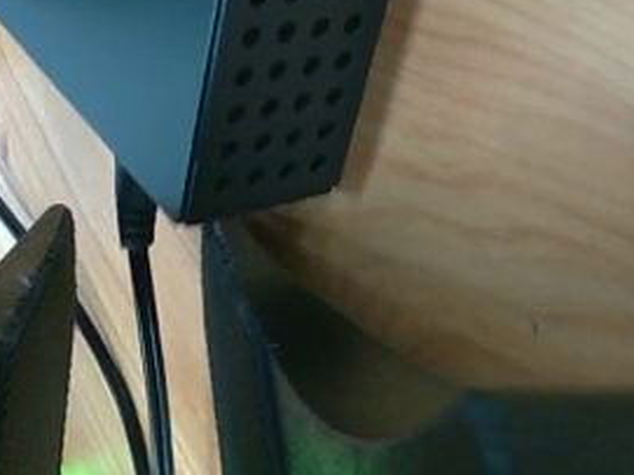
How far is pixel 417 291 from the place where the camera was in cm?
11.7

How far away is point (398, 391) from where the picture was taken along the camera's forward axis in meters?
0.085

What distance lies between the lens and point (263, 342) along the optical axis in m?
0.096

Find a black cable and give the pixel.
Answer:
[157,471]

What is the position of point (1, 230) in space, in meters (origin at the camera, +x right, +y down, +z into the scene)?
(-0.086, -0.001, 0.240)

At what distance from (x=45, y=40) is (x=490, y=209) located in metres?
0.069

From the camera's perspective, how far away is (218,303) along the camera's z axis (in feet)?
0.420

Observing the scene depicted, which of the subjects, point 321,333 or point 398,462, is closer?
point 398,462

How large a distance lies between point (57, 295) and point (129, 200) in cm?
2.5

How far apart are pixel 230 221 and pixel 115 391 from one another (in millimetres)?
68

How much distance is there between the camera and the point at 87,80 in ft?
0.399

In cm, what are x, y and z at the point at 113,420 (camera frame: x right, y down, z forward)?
(-4.5, 4.1, 20.4)

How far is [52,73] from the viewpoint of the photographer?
131 mm

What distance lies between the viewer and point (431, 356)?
0.118m

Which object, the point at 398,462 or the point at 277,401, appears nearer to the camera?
the point at 398,462

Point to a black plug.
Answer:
(136, 209)

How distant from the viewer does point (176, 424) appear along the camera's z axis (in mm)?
178

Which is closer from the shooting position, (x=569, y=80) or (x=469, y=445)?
(x=469, y=445)

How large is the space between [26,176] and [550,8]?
0.517ft
